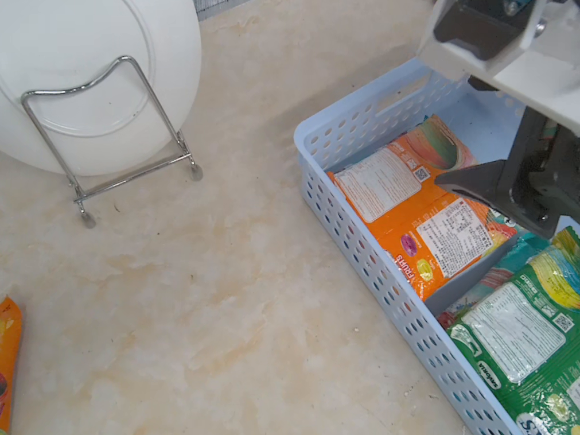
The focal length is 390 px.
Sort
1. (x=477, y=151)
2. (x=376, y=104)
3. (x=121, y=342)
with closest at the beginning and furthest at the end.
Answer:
(x=121, y=342), (x=376, y=104), (x=477, y=151)

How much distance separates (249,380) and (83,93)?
251 millimetres

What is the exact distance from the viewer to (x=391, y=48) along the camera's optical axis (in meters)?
0.47

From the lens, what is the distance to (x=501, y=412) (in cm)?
23.8

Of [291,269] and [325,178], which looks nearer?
[325,178]

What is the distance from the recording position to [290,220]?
37.8 centimetres

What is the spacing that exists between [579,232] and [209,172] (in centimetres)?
36.4

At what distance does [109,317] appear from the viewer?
0.33 metres

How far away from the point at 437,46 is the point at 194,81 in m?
0.23

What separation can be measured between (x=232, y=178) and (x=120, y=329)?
0.17m

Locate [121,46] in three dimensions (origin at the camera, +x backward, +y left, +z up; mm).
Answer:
(-292, 126, 118)

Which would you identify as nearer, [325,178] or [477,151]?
[325,178]

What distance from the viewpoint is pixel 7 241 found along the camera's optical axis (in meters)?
0.35

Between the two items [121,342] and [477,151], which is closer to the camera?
[121,342]

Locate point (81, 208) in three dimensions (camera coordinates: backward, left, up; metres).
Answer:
(-0.348, 0.193, 0.006)

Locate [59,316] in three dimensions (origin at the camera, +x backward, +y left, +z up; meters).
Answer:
(-0.328, 0.206, -0.083)

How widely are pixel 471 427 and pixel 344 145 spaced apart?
0.807 feet

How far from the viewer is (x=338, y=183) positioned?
0.35 m

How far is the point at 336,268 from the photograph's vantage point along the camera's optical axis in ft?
1.18

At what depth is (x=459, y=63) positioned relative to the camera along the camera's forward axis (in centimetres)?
18.4

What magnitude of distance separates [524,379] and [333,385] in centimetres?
14.0

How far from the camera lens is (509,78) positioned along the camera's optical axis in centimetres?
18.6

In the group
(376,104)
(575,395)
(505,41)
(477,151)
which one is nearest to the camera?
(505,41)
